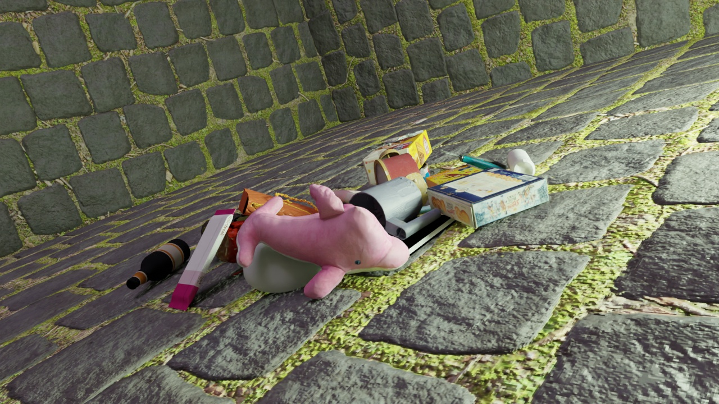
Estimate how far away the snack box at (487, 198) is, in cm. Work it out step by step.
Endpoints: (440, 211), (546, 178)
Actual size ≈ 18.5 cm
Apparent size = √((546 - 440)² + (211 - 178)²) = 111 px
Focal length ≈ 520 px
Depth = focal length × actual size / apparent size = 520 × 18.5 / 111 = 86.7 cm
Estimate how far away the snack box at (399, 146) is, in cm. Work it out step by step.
Endpoints: (364, 167), (430, 144)
Actual size ≈ 16.2 cm
Apparent size = √((430 - 364)² + (167 - 144)²) = 70 px
Depth = focal length × actual size / apparent size = 520 × 16.2 / 70 = 120.3 cm
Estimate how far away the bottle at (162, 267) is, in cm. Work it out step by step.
Endpoints: (127, 286), (187, 244)
Actual size ≈ 15.8 cm
Apparent size = √((187 - 127)² + (286 - 244)²) = 73 px
Depth = focal length × actual size / apparent size = 520 × 15.8 / 73 = 112.5 cm
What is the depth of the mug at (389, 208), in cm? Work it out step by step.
Endpoints: (372, 186), (414, 234)
Actual size ≈ 10.6 cm
Apparent size = √((414 - 372)² + (234 - 186)²) = 64 px
Depth = focal length × actual size / apparent size = 520 × 10.6 / 64 = 86.1 cm
